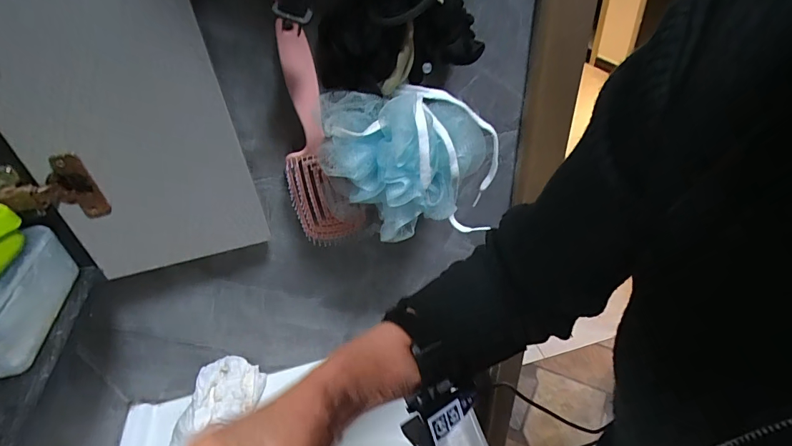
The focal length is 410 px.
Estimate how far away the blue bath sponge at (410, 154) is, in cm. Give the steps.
Edges: (321, 163), (499, 163)
Actual size: about 16.3 cm
Size in pixels = 499 - 321 = 178 px
Distance = focal length * actual size / size in pixels = 410 * 16.3 / 178 = 37.5 cm
